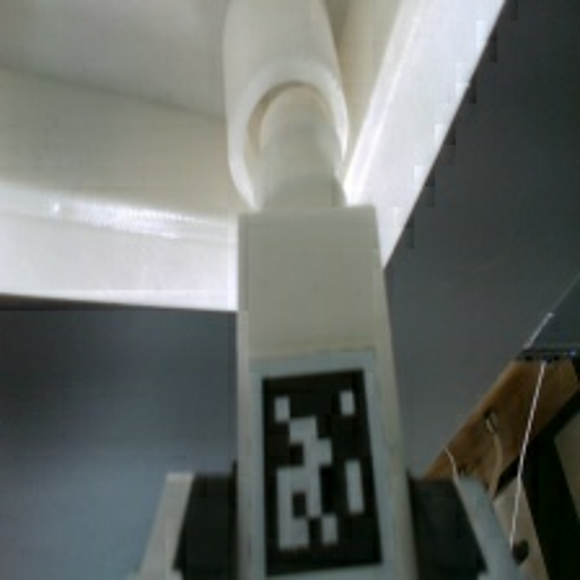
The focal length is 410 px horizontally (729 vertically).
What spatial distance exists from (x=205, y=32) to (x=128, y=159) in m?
0.03

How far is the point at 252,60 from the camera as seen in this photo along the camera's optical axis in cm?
10.1

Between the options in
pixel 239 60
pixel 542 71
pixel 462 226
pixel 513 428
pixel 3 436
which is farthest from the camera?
pixel 513 428

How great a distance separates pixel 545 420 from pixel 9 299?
8.147 ft

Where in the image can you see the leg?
[317, 286]

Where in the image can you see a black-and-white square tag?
(317,467)

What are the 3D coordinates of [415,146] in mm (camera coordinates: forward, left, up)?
(120, -35, 23)

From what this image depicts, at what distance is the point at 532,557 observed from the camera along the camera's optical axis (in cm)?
210.2

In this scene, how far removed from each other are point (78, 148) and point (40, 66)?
0.02 meters

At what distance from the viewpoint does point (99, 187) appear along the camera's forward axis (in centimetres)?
11.1

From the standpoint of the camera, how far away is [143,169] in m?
0.12

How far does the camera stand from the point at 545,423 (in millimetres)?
2168

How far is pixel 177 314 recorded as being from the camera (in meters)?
0.19

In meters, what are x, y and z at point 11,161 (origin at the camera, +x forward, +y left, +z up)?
(0.106, 0.073, 0.018)

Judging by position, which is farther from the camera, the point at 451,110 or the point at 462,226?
the point at 462,226

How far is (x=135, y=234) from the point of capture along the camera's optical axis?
118 mm

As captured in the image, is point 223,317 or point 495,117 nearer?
point 495,117

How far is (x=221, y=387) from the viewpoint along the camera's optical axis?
0.746 ft

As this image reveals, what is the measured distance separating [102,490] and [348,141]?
0.739 feet
